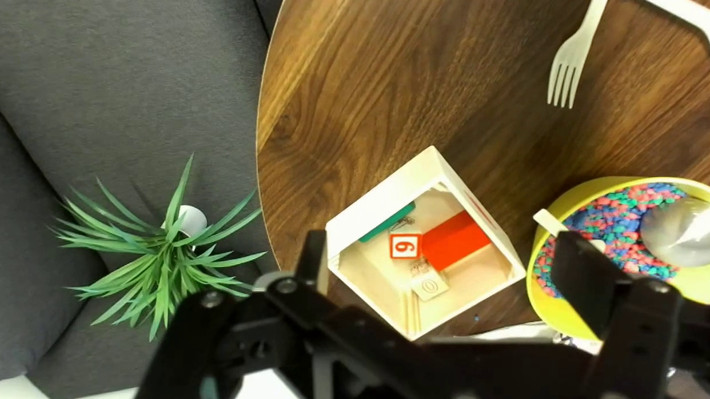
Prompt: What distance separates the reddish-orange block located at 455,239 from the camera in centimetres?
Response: 38.7

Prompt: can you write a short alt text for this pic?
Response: a gripper hovers over a round wooden table with a box of small items, a bowl of colorful bits and a fork, next to a plant on a couch.

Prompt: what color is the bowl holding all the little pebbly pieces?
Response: yellow

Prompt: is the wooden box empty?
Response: no, it has several small things in it, like a red block and a numbered tile.

